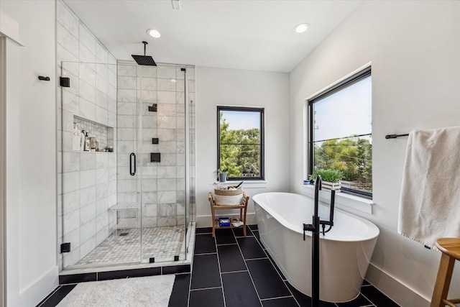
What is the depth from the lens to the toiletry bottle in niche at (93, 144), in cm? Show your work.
Edge pixels: (92, 136), (92, 151)
Actual span across the line of sight ≈ 18.4 cm
Span in the image = 151 - 136 = 15 px
Focal length ≈ 190 px
Distance = focal length × actual span / span in the image = 190 × 18.4 / 15 = 233.1 cm
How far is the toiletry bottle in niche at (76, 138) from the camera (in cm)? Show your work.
Edge pixels: (76, 123), (76, 151)
Actual span across the line of sight ≈ 30.1 cm
Span in the image = 151 - 123 = 28 px
Distance = focal length × actual span / span in the image = 190 × 30.1 / 28 = 204.2 cm
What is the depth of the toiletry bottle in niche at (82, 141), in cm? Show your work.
Edge pixels: (83, 130), (82, 151)
Actual span across the line of sight ≈ 23.9 cm
Span in the image = √((83 - 82)² + (151 - 130)²) = 21 px
Distance = focal length × actual span / span in the image = 190 × 23.9 / 21 = 216.2 cm
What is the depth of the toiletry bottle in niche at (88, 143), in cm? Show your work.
Edge pixels: (87, 132), (87, 151)
Actual span across the line of sight ≈ 22.5 cm
Span in the image = 151 - 132 = 19 px
Distance = focal length × actual span / span in the image = 190 × 22.5 / 19 = 225.0 cm
